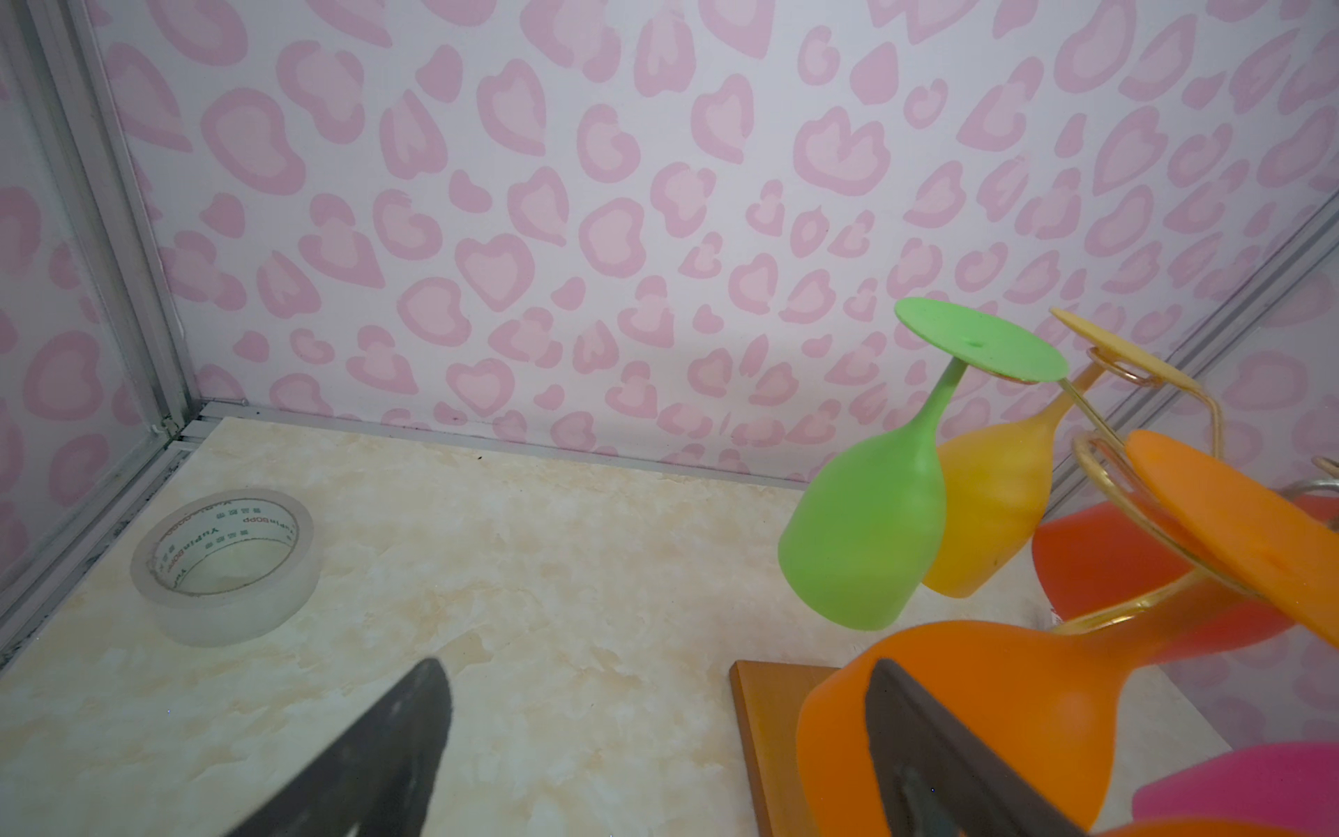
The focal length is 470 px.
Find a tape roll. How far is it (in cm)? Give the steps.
Location: (225, 568)
Opposite edges: (208, 497), (244, 640)
Size in pixels = √((244 - 208)² + (640 - 497)²) = 147 px
Real size ≈ 10.6 cm
Distance from the camera = focal length × real size / size in pixels = 470 × 10.6 / 147 = 33.9 cm
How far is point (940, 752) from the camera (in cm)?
6.9
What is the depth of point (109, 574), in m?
0.340
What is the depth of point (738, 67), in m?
0.401
